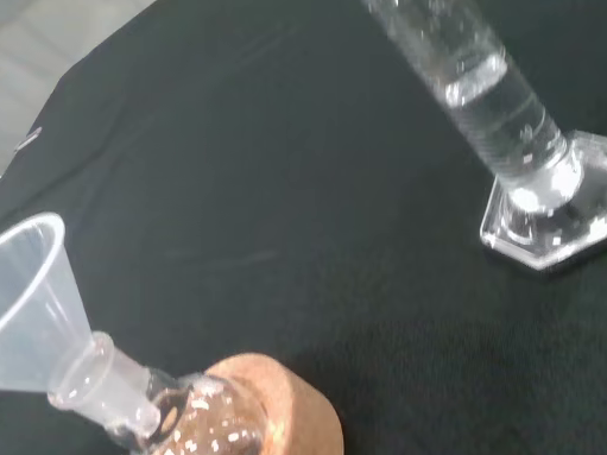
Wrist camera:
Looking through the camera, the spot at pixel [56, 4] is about 157.5 cm away.
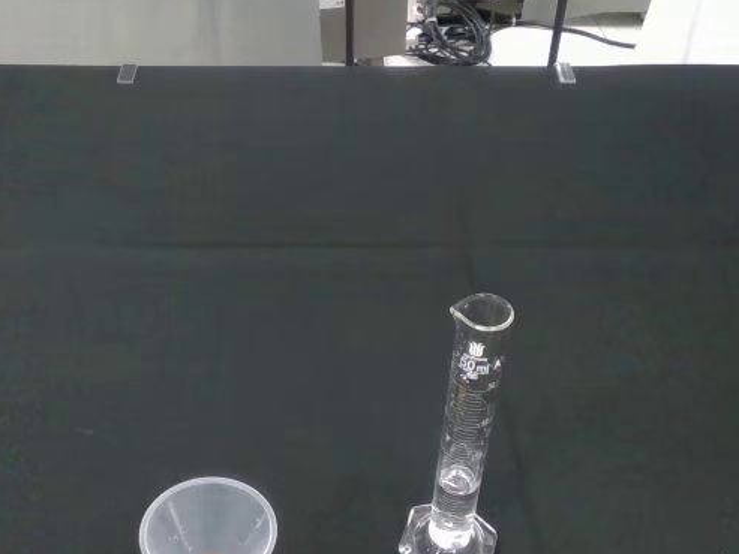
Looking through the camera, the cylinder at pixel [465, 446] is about 49.9 cm away.
